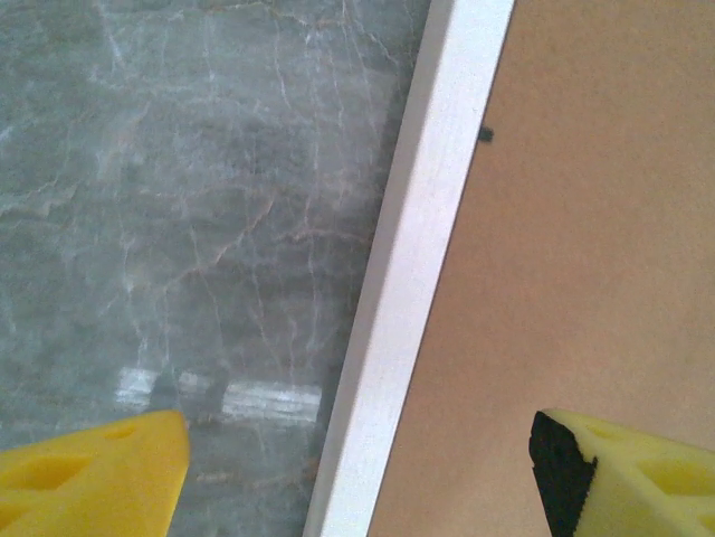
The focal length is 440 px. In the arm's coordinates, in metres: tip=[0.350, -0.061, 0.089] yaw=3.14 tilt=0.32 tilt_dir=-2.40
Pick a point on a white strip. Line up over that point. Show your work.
White strip: at (465, 30)
Going straight down, the gripper lands at: (311, 313)
Error right in the image ≈ 0.047 m
Error up in the image ≈ 0.093 m
Image right, in the arm's axes = (cos(yaw), sin(yaw)) = (cos(3.14), sin(3.14)) = (-1.000, 0.002)
Image up, in the arm's axes = (-sin(yaw), cos(yaw)) = (-0.002, -1.000)
Move = error right × image right + error up × image up = 0.047 × (-1.000, 0.002) + 0.093 × (-0.002, -1.000) = (-0.047, -0.093) m
Target = tip + move = (0.350, -0.061) + (-0.047, -0.093) = (0.303, -0.154) m
Distance to move = √((-0.047)² + (-0.093)²) = 0.104 m
Lined up before the move (within 0.02 m)? 0.104 ≥ 0.02, so no
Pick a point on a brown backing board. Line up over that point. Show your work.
Brown backing board: at (574, 301)
Going straight down, the gripper lands at: (311, 313)
Error right in the image ≈ 0.101 m
Error up in the image ≈ 0.001 m
Image right, in the arm's axes = (cos(yaw), sin(yaw)) = (cos(3.14), sin(3.14)) = (-1.000, 0.002)
Image up, in the arm's axes = (-sin(yaw), cos(yaw)) = (-0.002, -1.000)
Move = error right × image right + error up × image up = 0.101 × (-1.000, 0.002) + 0.001 × (-0.002, -1.000) = (-0.101, -0.001) m
Target = tip + move = (0.350, -0.061) + (-0.101, -0.001) = (0.249, -0.062) m
Distance to move = √((-0.101)² + (-0.001)²) = 0.101 m
Lined up before the move (within 0.02 m)? 0.101 ≥ 0.02, so no
